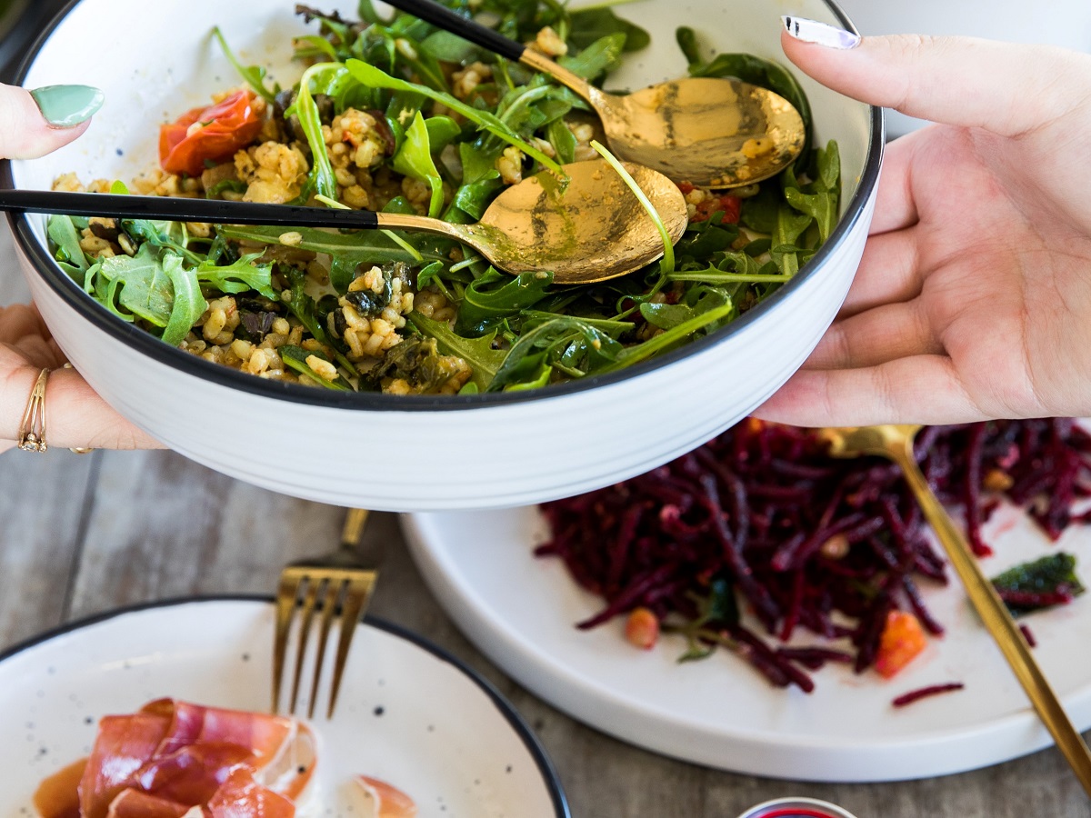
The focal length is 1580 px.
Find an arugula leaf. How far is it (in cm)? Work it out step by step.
Position in the image: (454, 105)
Edge pixels: (349, 60), (563, 171)
Span in the image = sqrt((563 - 349)^2 + (171 - 60)^2) = 241 px
True span: about 7.1 cm
Distance from the camera = focal length * true span / span in the image = 1580 * 7.1 / 241 = 46.5 cm
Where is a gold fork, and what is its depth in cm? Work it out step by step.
Position in the image: (325, 600)
Edge pixels: (275, 711), (360, 508)
Span in the image = sqrt((360 - 275)^2 + (711 - 508)^2) = 220 px
True span: about 7.4 cm
Distance from the camera = focal length * true span / span in the image = 1580 * 7.4 / 220 = 53.1 cm
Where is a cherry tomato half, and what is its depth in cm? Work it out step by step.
Position in the image: (209, 134)
Edge pixels: (159, 162), (255, 110)
Span in the image = sqrt((255 - 159)^2 + (162 - 110)^2) = 109 px
True span: about 3.2 cm
Distance from the camera = focal length * true span / span in the image = 1580 * 3.2 / 109 = 46.4 cm
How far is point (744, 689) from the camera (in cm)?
51.9
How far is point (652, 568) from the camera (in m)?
0.56
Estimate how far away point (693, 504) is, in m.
0.56
